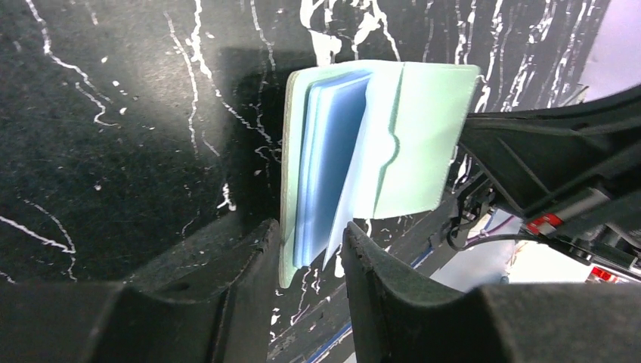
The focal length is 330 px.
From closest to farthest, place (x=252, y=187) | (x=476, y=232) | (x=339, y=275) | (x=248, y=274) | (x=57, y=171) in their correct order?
(x=248, y=274), (x=57, y=171), (x=252, y=187), (x=339, y=275), (x=476, y=232)

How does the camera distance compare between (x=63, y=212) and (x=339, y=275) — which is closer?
(x=63, y=212)

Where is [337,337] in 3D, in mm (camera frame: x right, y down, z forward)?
(21, 143, 303)

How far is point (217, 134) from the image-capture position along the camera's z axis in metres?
0.139

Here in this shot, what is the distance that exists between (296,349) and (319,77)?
0.721 ft

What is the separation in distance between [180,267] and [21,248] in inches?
2.27

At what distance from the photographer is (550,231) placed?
20.6 centimetres

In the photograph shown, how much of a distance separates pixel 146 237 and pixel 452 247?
34.4 cm

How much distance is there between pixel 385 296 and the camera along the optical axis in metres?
0.065

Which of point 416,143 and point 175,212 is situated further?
point 416,143

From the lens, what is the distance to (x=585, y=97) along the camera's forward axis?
57.9cm

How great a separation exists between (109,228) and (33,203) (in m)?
0.026

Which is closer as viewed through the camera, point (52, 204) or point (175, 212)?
point (52, 204)

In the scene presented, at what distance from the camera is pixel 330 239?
185 millimetres

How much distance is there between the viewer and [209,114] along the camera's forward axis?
0.437 feet

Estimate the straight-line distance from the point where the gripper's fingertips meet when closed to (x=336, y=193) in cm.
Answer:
3.1

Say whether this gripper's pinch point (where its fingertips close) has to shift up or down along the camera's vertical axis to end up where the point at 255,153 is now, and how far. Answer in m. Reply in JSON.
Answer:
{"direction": "up", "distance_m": 0.033}

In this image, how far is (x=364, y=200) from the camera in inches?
8.46

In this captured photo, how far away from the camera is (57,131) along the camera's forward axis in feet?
0.335

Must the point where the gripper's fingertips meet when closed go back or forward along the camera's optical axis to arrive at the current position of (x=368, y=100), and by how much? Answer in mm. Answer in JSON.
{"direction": "forward", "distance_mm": 22}

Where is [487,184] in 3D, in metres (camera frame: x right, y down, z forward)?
(0.214, -0.001, 0.401)

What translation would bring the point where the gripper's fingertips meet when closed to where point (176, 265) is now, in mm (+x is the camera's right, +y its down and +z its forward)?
(-63, 20, 4)

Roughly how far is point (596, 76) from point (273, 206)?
649 millimetres

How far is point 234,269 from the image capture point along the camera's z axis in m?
0.085

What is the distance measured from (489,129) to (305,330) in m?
0.205

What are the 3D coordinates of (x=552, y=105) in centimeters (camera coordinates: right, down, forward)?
(35.0, -11.6, 47.3)

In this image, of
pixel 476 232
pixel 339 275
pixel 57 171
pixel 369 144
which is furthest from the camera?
pixel 476 232
